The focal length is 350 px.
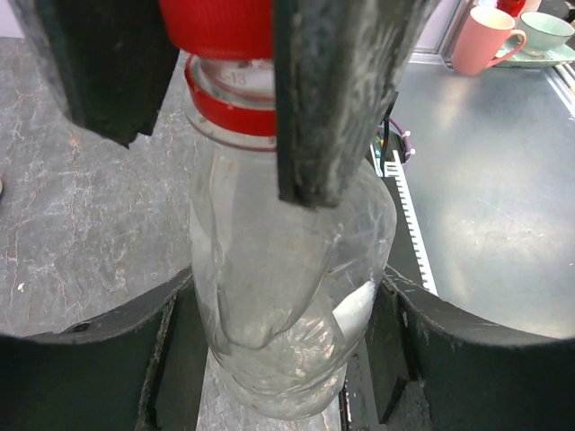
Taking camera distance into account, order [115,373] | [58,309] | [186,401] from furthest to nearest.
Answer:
1. [58,309]
2. [186,401]
3. [115,373]

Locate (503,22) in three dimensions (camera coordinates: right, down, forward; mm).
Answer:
(398, -366, 657)

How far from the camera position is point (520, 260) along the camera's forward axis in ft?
1.54

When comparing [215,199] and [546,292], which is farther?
[546,292]

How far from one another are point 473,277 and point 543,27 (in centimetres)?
65.3

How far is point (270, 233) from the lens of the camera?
75 mm

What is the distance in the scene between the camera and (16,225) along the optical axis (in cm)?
43.2

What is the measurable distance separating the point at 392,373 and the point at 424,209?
0.44m

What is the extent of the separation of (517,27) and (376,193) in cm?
90.3

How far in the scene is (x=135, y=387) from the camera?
0.07 meters

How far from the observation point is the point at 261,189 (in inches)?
2.89

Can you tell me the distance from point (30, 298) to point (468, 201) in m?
0.58

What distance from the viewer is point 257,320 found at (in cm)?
7.7

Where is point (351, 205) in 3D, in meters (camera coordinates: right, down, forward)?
(0.014, -0.003, 0.086)

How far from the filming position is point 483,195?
53.3 cm

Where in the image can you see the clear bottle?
(287,296)

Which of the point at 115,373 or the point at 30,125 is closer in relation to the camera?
the point at 115,373

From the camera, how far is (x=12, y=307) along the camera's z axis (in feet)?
1.23
